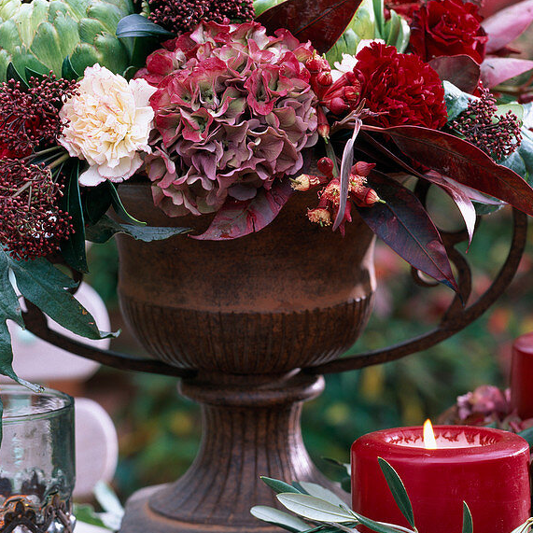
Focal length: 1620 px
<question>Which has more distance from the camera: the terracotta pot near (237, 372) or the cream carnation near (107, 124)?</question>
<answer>terracotta pot</answer>
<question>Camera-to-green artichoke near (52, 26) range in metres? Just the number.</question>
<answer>0.910</answer>
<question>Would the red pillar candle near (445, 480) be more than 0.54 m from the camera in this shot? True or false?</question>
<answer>true</answer>
